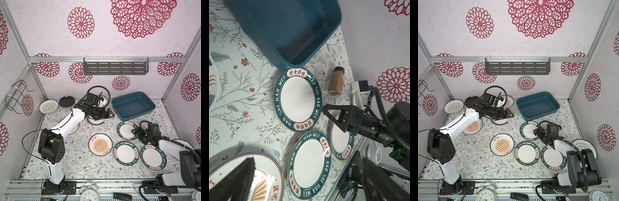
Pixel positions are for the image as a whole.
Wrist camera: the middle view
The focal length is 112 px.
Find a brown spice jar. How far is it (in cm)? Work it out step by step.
Pixel: (336, 82)
Edge pixels: (334, 95), (338, 66)
Span in the image = √((338 - 334)² + (95 - 66)²) = 29 px
Actual span ≈ 11.4 cm
Distance = focal length × actual span / span in the image = 112 × 11.4 / 29 = 44.0 cm
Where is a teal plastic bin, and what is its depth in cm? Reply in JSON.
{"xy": [294, 26], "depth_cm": 35.5}
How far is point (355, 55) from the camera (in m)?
0.620
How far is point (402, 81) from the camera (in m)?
0.526
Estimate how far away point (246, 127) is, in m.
0.251
